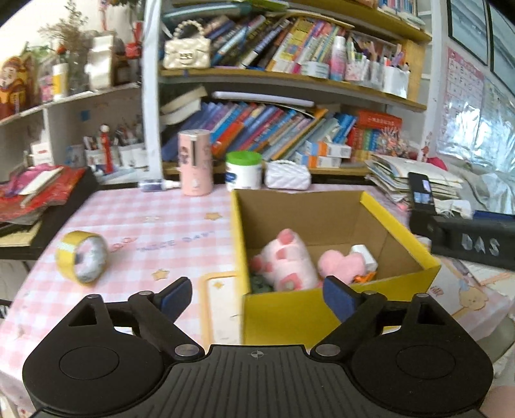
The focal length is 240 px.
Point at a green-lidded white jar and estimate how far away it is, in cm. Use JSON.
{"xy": [244, 170], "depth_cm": 59.9}
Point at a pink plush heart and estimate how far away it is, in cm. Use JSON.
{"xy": [341, 264], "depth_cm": 34.5}
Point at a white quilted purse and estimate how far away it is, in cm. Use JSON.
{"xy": [288, 174], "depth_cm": 65.7}
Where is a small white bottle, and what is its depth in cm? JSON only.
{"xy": [364, 256], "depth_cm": 36.9}
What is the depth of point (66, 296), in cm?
28.9
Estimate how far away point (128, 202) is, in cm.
57.5
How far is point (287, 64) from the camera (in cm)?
62.6
